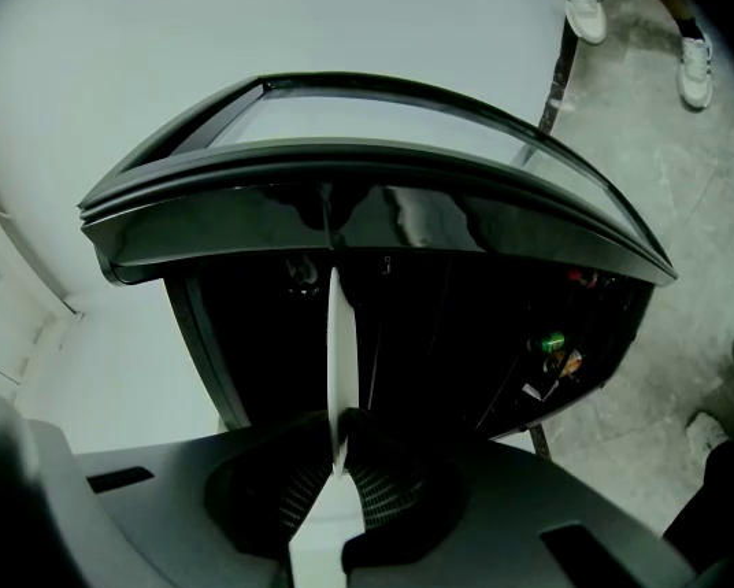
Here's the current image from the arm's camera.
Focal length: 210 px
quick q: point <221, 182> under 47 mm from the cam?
no

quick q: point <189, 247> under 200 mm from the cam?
yes

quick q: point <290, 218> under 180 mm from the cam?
yes

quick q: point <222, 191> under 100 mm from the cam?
yes

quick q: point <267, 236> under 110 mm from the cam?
yes

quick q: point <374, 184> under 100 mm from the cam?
yes

